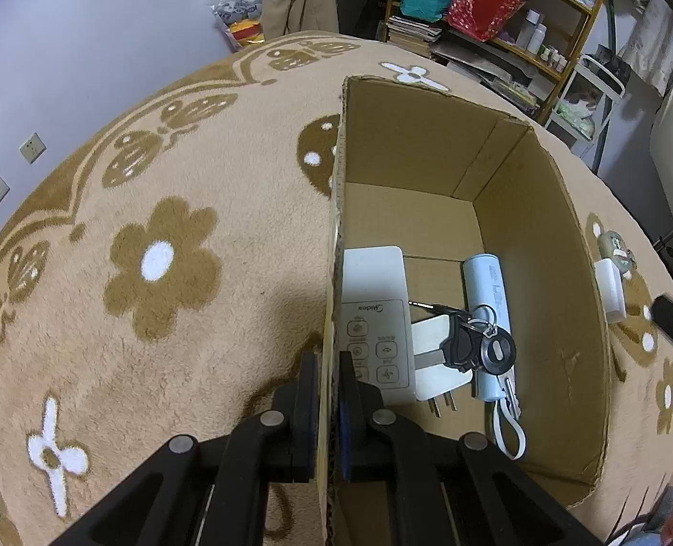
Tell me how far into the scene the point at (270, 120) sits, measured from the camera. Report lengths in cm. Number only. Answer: 29.0
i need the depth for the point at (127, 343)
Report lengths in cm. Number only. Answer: 17.7
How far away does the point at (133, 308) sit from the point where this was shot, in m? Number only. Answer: 0.190
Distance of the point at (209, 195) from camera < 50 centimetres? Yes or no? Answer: Yes.
